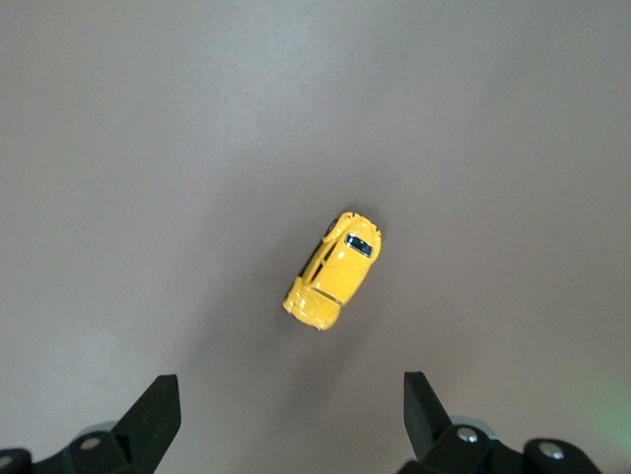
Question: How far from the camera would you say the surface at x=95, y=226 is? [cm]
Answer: 31.9 centimeters

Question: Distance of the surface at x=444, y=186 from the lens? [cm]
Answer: 34.3 centimeters

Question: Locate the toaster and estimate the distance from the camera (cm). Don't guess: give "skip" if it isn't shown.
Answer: skip

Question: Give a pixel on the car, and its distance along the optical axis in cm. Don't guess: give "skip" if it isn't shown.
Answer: x=335, y=272, 31.6 centimeters

